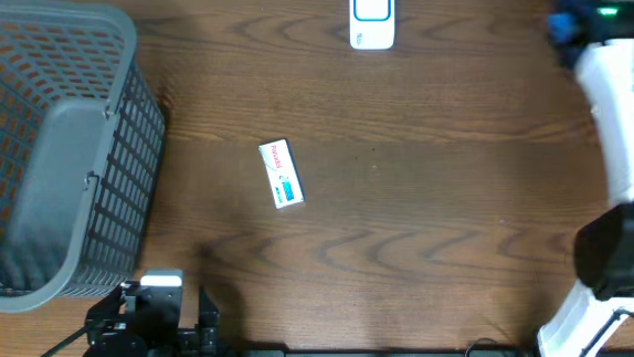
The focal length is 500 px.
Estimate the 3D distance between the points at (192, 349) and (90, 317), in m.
0.12
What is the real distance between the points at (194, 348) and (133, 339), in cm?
12.7
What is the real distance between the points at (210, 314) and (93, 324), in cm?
12.5
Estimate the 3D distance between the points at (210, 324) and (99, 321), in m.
0.12
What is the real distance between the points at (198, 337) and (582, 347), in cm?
45.7
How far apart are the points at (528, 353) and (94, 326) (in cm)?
56.1
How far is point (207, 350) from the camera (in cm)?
61.4
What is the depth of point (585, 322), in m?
0.57
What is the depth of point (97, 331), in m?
0.56
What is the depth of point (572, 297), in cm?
58.8
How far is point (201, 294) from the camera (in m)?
0.63
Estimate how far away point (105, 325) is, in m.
0.54
